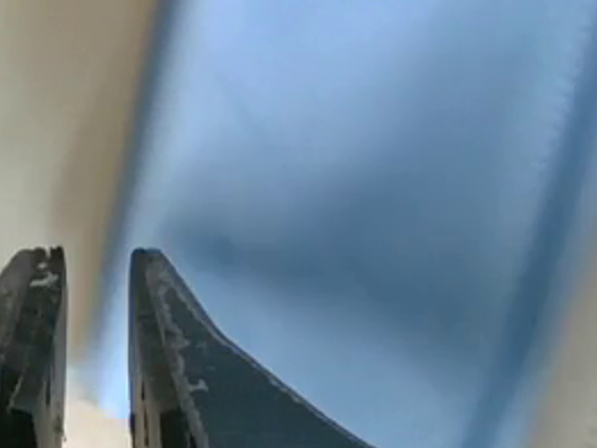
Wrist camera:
The card holder at pixel (x=383, y=104) sits 144 millimetres from the camera.
The straight-line distance between the point at (x=280, y=305) and the card holder at pixel (x=383, y=104) is 35 millimetres.
Measured from the camera, the closer of the point at (x=362, y=346) and the point at (x=136, y=286) is the point at (x=136, y=286).
Seen from the camera, the point at (x=280, y=305) lies at a depth of 156 millimetres.
